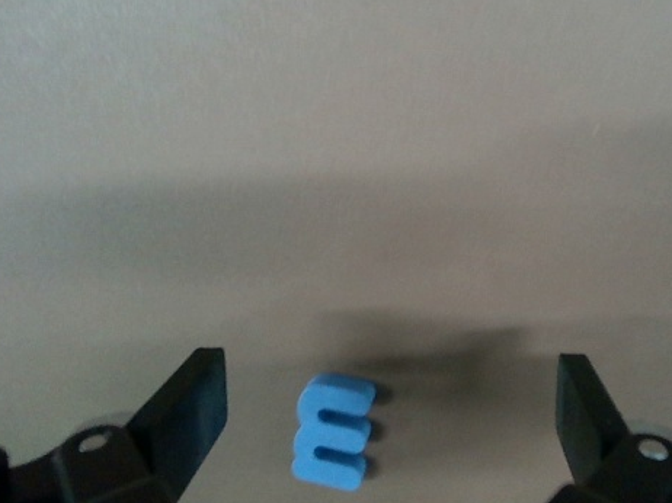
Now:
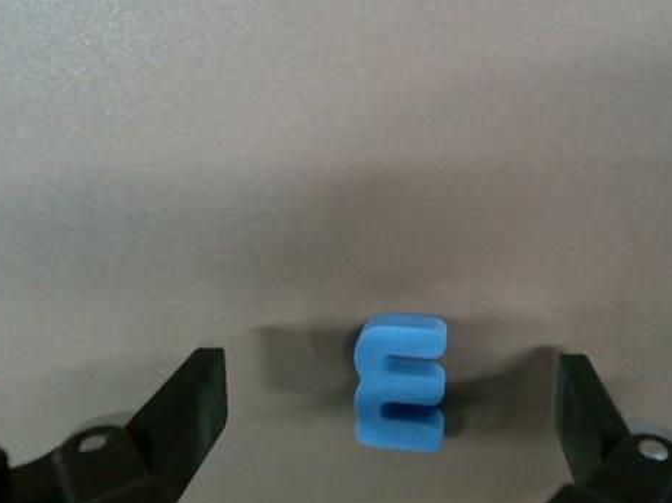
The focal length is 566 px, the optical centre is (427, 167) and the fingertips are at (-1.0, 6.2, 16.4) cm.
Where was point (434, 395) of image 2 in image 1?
[358, 445]
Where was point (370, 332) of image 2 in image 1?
[313, 387]
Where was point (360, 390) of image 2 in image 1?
[299, 433]
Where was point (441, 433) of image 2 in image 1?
[361, 476]
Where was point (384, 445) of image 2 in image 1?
[314, 480]
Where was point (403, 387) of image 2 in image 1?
[334, 436]
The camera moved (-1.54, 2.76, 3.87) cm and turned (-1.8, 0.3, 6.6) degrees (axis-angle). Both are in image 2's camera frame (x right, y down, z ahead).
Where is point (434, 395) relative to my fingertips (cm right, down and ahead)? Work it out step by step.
Same point in image 1: (358, 445)
Lens distortion: small
Without the rotation = (358, 445) rotated by (1.8, -0.3, -6.6) degrees = (387, 430)
Shift in x = 387 - 434 = -47 px
Pixels from centre = 387 - 427 = -40 px
Depth = (focal length * move right - pixels from centre * move ahead) / shift = (566 * (-1.54) - (-40) * 3.87) / (-47) = (-871.64 - (-154.8)) / (-47) = -716.84 / (-47) = 15.3 cm
Right of the camera = (x - centre x) * depth / focal length = (434 - 427) * 15.3 / 566 = 0.2 cm
Down from the camera = (y - centre y) * depth / focal length = (395 - 167) * 15.3 / 566 = 6.2 cm
From the fingertips = (right, down, depth) - fingertips = (0.2, 6.2, 15.3) - (-1.0, 6.2, 16.4) = (1.2, 0.0, -1.1) cm
Between the fingers? yes
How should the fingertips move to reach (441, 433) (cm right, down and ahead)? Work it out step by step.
Same point in image 1: (361, 476)
Lens distortion: small
Without the rotation = (361, 476) rotated by (1.8, -0.3, -6.6) degrees = (393, 459)
Shift in x = 393 - 441 = -48 px
Pixels from centre = 393 - 427 = -34 px
Depth = (focal length * move right - pixels from centre * move ahead) / shift = (566 * (-1.54) - (-34) * 3.87) / (-48) = (-871.64 - (-131.58)) / (-48) = -740.06 / (-48) = 15.4 cm
Right of the camera = (x - centre x) * depth / focal length = (441 - 427) * 15.4 / 566 = 0.4 cm
Down from the camera = (y - centre y) * depth / focal length = (433 - 167) * 15.4 / 566 = 7.2 cm
From the fingertips = (right, down, depth) - fingertips = (0.4, 7.2, 15.4) - (-1.0, 6.2, 16.4) = (1.4, 1.0, -1.0) cm
Between the fingers? maybe
